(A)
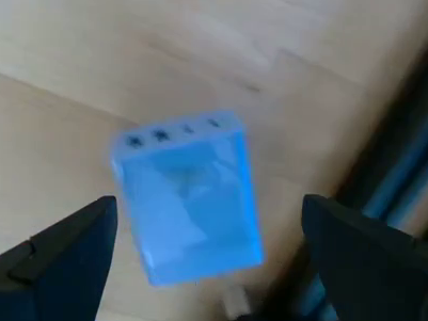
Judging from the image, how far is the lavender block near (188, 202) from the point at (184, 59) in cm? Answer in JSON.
{"result_cm": 5.3}
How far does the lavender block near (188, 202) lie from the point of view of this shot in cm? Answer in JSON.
{"result_cm": 12.2}
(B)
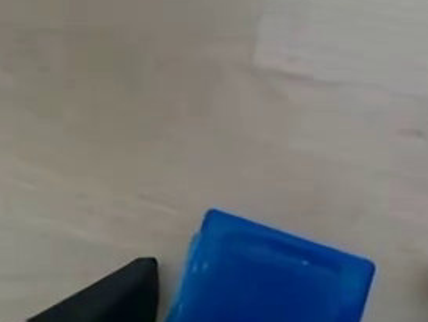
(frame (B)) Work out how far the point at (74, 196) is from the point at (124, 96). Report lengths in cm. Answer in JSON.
{"result_cm": 2.4}
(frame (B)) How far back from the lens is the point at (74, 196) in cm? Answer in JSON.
{"result_cm": 10.8}
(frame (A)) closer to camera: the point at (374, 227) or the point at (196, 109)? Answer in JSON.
{"result": "point at (374, 227)"}
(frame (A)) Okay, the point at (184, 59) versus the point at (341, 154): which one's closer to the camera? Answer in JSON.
{"result": "point at (184, 59)"}
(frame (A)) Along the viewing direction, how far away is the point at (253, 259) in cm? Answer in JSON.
{"result_cm": 13.6}
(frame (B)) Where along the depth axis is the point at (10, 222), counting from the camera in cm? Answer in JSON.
{"result_cm": 10.8}
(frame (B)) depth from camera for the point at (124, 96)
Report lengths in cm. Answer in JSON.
{"result_cm": 11.3}
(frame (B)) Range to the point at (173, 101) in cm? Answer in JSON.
{"result_cm": 11.2}
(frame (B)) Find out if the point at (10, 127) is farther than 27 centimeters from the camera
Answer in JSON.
{"result": false}
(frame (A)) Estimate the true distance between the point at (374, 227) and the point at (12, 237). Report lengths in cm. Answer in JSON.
{"result_cm": 13.9}
